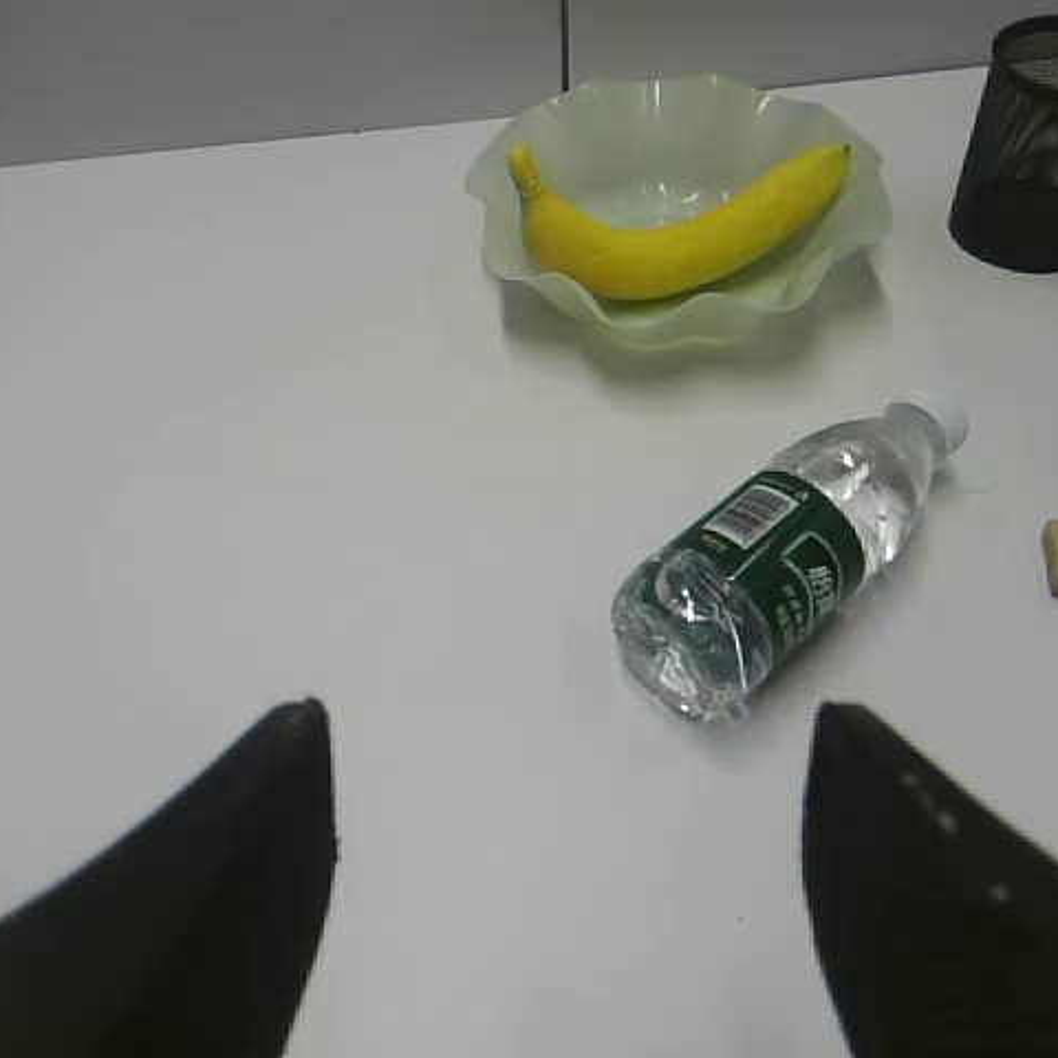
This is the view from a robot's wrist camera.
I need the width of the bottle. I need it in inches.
About 2.3 inches
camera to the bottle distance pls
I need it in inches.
About 14.8 inches
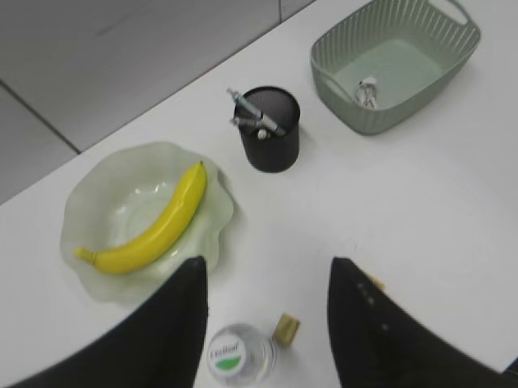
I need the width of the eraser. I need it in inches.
About 0.9 inches
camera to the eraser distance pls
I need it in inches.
About 18.2 inches
